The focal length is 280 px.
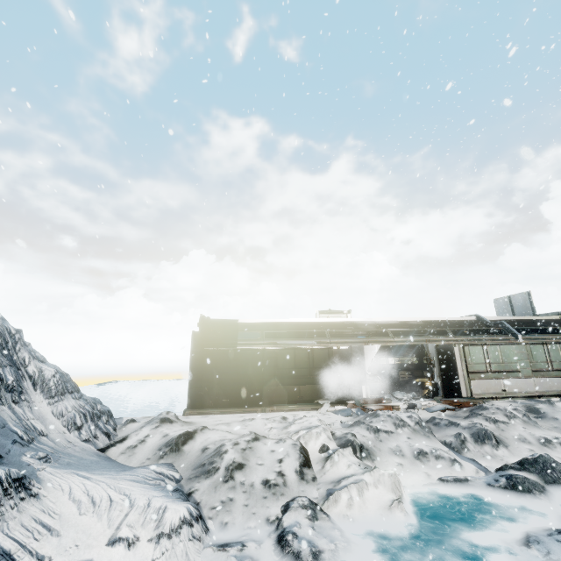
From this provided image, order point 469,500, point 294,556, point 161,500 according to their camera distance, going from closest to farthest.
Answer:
point 294,556 < point 161,500 < point 469,500

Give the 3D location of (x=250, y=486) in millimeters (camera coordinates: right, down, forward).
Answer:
(-744, 5080, 6902)

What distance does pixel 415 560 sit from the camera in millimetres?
5258

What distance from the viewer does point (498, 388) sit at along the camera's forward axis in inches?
579

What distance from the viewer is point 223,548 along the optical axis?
5172 mm

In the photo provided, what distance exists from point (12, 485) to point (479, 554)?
343 inches

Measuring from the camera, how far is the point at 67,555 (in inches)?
180

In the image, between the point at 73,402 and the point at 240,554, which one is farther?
the point at 73,402

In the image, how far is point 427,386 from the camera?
20797 mm

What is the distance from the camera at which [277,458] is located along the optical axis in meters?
7.81

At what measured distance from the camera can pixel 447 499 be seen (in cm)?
726

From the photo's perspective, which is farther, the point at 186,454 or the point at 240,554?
the point at 186,454

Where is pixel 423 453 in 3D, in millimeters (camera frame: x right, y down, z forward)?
(4399, 5314, 8609)

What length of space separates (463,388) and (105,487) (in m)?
16.0

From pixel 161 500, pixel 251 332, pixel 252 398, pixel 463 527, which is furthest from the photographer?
pixel 251 332

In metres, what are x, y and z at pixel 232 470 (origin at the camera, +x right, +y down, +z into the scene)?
(-1.25, 4.95, 7.31)

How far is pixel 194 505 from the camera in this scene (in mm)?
5902

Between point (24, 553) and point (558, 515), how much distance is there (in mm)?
10313

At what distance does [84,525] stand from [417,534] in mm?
6612

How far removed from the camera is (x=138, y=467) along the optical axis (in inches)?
314

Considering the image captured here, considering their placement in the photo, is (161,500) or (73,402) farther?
(73,402)

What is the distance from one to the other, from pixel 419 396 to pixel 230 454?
447 inches

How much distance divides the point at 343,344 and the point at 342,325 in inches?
102
